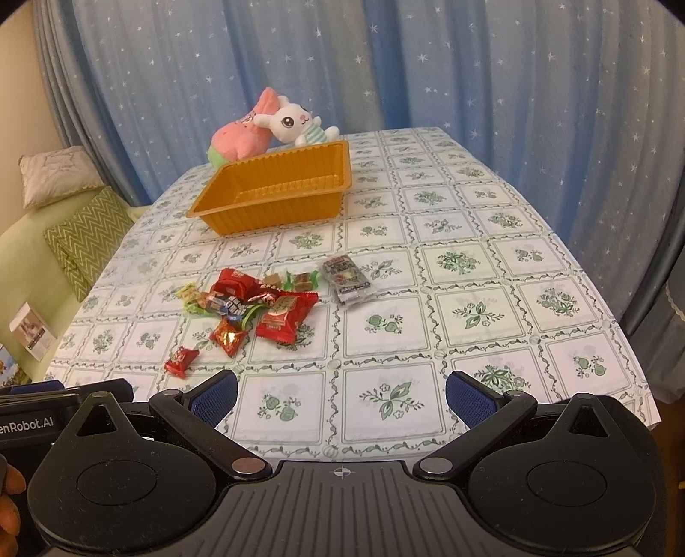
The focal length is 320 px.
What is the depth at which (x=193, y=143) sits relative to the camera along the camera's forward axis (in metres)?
1.08

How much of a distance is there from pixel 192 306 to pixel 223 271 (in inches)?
2.45

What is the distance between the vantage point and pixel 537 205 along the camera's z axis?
2.977 feet

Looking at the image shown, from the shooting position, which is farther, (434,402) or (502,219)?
(502,219)

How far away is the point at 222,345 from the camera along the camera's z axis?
0.33m

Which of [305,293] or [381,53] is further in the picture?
[381,53]

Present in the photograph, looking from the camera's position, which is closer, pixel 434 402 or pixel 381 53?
pixel 434 402

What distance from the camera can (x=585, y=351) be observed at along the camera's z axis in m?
0.25

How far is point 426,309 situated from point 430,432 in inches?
5.45

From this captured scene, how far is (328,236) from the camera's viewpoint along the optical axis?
46.8 cm

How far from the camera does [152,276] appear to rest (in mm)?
477

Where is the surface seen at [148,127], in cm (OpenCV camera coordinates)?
(-84.5, -74.3, 107.4)

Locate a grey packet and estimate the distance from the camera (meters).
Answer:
[346,281], 0.360 meters

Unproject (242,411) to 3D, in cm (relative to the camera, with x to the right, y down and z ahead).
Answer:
(-9.3, 10.9, 27.9)

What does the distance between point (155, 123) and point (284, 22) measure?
0.71 meters

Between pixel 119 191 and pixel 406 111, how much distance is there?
1.40 metres

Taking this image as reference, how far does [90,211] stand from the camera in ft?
3.46

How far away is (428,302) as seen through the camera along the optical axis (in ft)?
1.12
